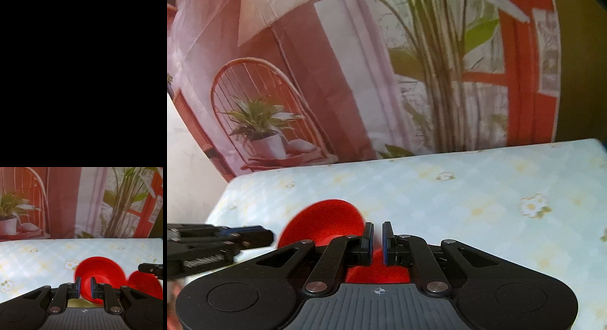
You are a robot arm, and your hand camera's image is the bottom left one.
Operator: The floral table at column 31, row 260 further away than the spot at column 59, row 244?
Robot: No
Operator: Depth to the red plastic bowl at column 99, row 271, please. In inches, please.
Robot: 9.6 in
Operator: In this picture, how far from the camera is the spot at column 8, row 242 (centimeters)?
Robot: 32.7 cm
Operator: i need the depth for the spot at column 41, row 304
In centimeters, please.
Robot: 6.3 cm
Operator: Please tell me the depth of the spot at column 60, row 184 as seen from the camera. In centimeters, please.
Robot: 28.0 cm
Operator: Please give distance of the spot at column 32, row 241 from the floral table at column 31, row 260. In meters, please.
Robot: 0.098 m
